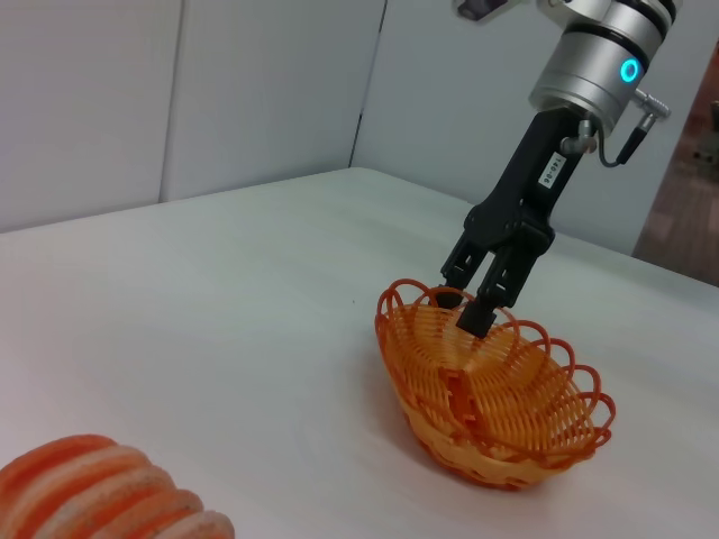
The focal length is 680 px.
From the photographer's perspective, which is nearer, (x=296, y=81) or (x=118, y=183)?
(x=118, y=183)

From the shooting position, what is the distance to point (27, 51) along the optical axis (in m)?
0.451

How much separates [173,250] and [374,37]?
0.476 m

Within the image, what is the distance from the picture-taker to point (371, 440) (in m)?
0.357

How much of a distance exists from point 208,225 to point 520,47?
450 millimetres

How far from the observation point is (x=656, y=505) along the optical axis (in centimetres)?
36.0

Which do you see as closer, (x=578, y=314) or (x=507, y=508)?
(x=507, y=508)

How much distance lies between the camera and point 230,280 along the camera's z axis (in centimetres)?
50.2

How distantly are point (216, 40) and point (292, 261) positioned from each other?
0.701ft

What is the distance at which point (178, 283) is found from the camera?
0.476 metres

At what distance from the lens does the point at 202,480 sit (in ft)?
0.990

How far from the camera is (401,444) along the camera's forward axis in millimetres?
360

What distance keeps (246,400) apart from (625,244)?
604mm

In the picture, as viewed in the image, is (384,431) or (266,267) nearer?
(384,431)

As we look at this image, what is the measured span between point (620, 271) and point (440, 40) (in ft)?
1.164

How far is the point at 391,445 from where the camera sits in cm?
35.7

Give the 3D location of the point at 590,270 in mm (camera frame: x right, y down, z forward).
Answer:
(249, -3, 720)

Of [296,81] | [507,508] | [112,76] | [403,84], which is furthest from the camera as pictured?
[403,84]

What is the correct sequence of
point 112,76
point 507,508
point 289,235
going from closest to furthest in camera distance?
point 507,508 < point 112,76 < point 289,235

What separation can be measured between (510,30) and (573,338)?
433 millimetres

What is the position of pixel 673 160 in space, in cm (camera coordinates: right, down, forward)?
(36.2, -12.7, 77.9)

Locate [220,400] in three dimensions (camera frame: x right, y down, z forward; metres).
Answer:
(-0.069, 0.067, 0.360)

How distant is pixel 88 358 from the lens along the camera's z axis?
368mm
